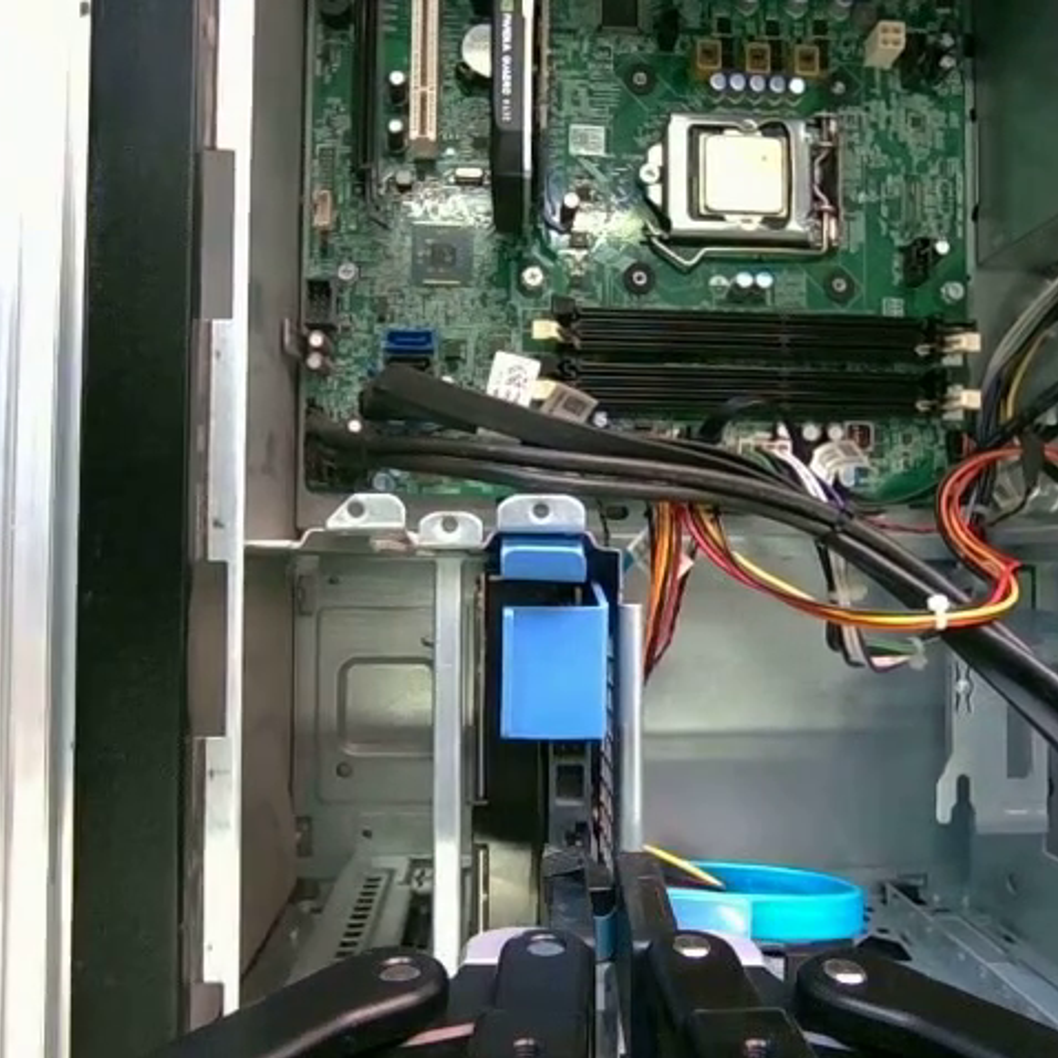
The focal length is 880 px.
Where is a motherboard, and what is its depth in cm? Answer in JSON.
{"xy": [634, 215], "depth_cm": 32.1}
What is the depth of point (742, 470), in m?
0.261
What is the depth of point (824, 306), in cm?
32.5
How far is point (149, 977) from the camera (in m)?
0.150
